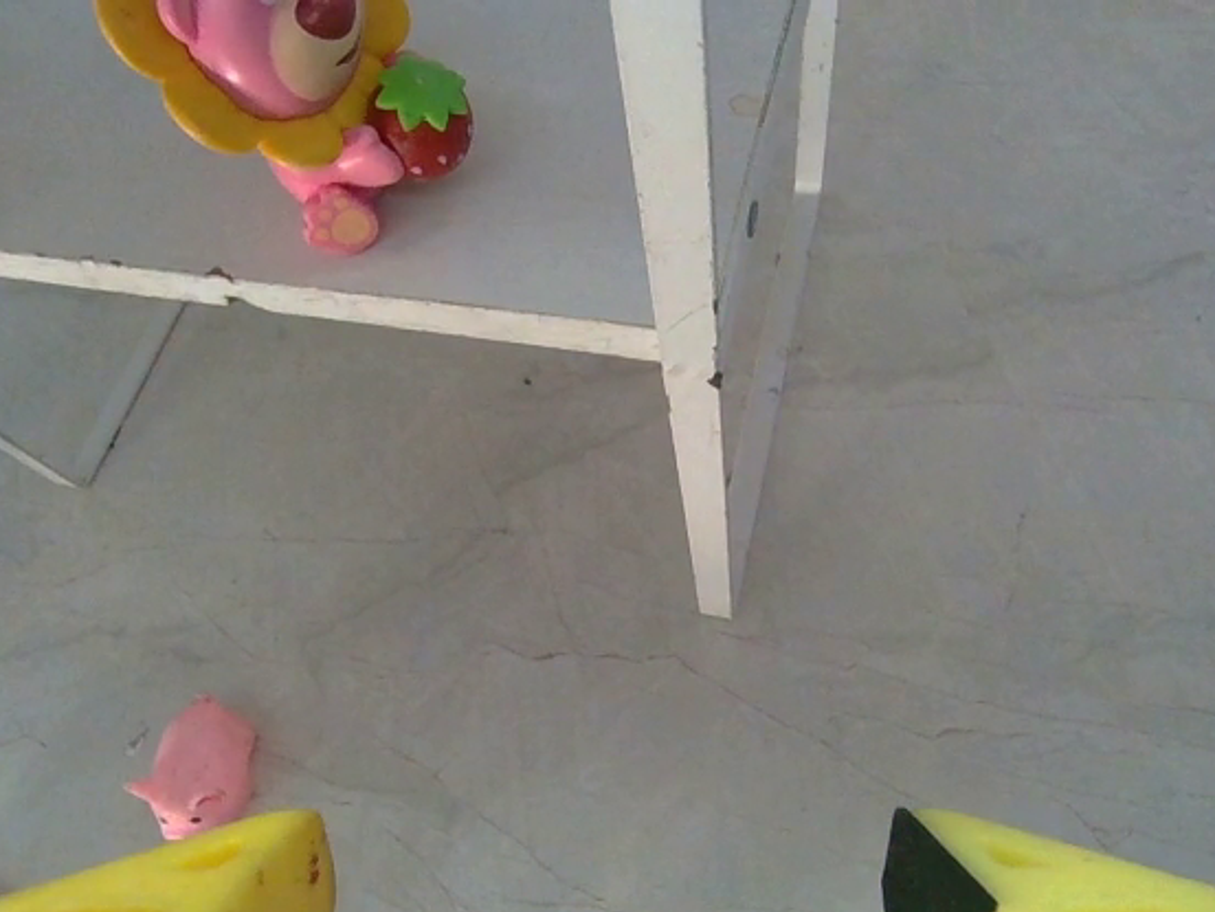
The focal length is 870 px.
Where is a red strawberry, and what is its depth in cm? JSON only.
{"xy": [427, 141], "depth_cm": 16.8}
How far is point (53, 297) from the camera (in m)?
0.426
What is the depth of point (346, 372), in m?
0.380
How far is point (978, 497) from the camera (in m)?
0.314
